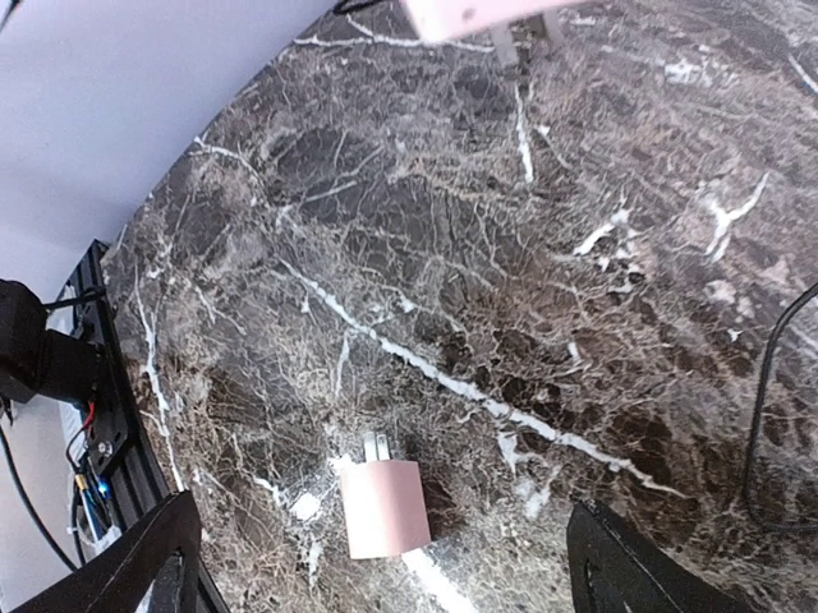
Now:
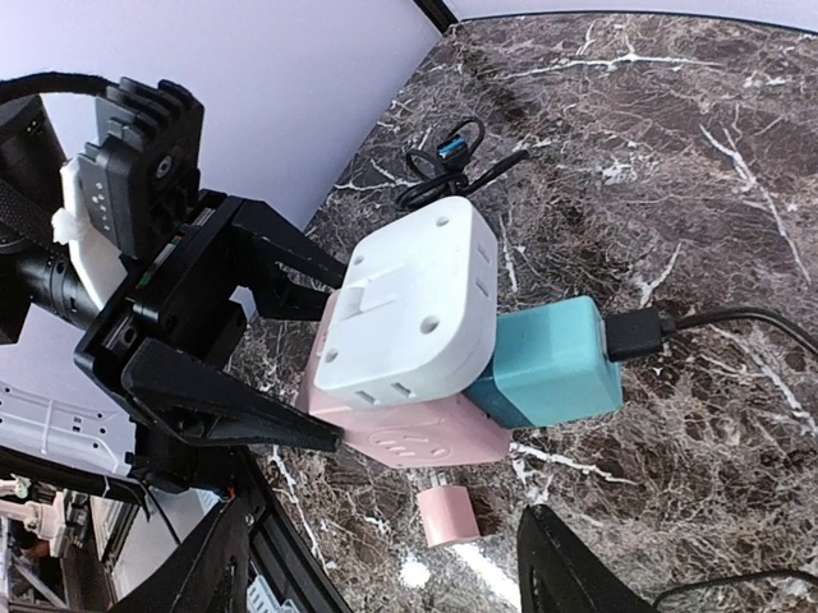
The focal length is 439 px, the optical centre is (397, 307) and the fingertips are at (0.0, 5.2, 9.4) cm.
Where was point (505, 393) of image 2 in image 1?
out of view
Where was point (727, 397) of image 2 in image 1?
[816, 392]
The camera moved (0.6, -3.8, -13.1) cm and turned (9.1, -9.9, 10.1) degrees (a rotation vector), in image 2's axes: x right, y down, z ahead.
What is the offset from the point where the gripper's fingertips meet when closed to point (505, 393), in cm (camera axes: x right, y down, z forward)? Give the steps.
In image 1: out of view, so can't triangulate
Estimated depth ≈ 12.8 cm
Right of the camera ≈ 3.3 cm
Down from the camera ≈ 2.6 cm
From the fingertips = (right, down, depth) - fingertips = (3.3, 2.6, 12.8) - (0.0, 5.2, 9.4) = (3.3, -2.6, 3.4) cm
Would closing now pinch that exact spot? no
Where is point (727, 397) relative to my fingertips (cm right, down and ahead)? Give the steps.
In image 1: (816, 392)
Lens distortion: too large to triangulate
Estimated depth ≈ 22.4 cm
Right of the camera ≈ 21.4 cm
Down from the camera ≈ 5.8 cm
From the fingertips = (right, down, depth) - fingertips = (21.4, 5.8, 22.4) - (0.0, 5.2, 9.4) = (21.4, 0.6, 13.0) cm
Would closing now pinch that exact spot? no
